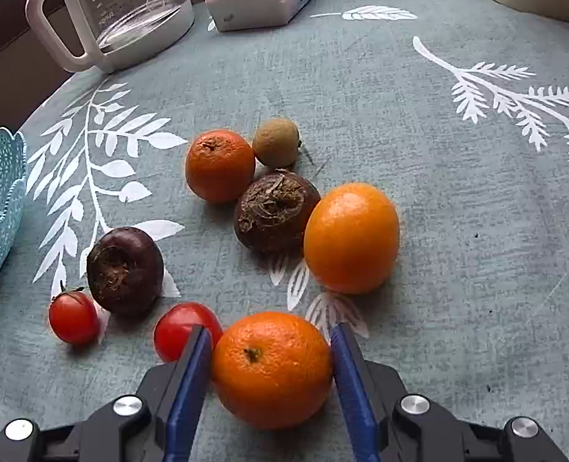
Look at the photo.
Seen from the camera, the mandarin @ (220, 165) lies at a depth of 186 mm.
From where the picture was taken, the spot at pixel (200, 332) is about 112 mm away.
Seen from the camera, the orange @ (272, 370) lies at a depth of 104 mm.
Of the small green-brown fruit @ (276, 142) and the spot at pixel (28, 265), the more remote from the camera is the spot at pixel (28, 265).
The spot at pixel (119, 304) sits 166 mm from the camera.
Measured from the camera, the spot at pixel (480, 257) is 143 mm away.
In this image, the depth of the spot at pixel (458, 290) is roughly 138 mm.
